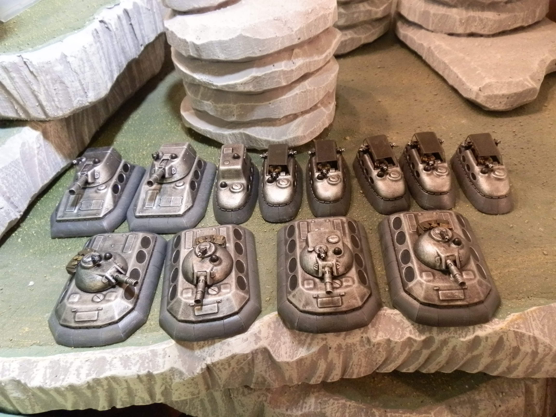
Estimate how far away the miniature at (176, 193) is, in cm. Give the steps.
Edges: (171, 143), (171, 233)
Real size ≈ 7.0 cm
Size in pixels = 233 − 143 = 90 px
Focal length ≈ 450 px
Distance = focal length × real size ÷ size in pixels = 450 × 7.0 ÷ 90 = 35.0 cm
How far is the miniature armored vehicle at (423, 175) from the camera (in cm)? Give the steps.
Edges: (415, 133), (438, 209)
Real size ≈ 6.0 cm
Size in pixels = √((438 − 415)² + (209 − 133)²) = 79 px
Distance = focal length × real size ÷ size in pixels = 450 × 6.0 ÷ 79 = 34.2 cm
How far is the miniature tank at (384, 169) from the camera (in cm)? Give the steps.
Edges: (366, 137), (392, 213)
Real size ≈ 6.0 cm
Size in pixels = √((392 − 366)² + (213 − 137)²) = 80 px
Distance = focal length × real size ÷ size in pixels = 450 × 6.0 ÷ 80 = 33.8 cm
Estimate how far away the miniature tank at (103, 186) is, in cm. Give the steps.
Edges: (111, 146), (73, 237)
Real size ≈ 7.7 cm
Size in pixels = √((111 − 73)² + (237 − 146)²) = 99 px
Distance = focal length × real size ÷ size in pixels = 450 × 7.7 ÷ 99 = 35.0 cm
